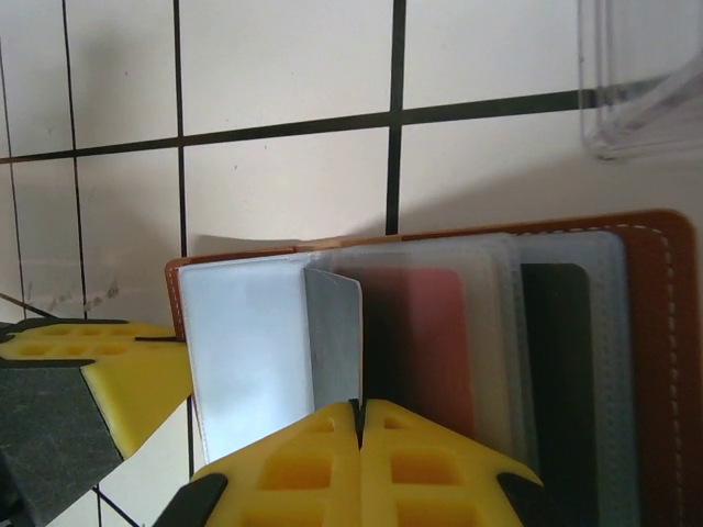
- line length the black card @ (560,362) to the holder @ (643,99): 5.3 cm
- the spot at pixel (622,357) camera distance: 8.2 cm
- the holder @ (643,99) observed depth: 8.2 cm
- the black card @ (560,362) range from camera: 8.7 cm
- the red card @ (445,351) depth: 8.7 cm
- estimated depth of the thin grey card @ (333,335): 11.6 cm
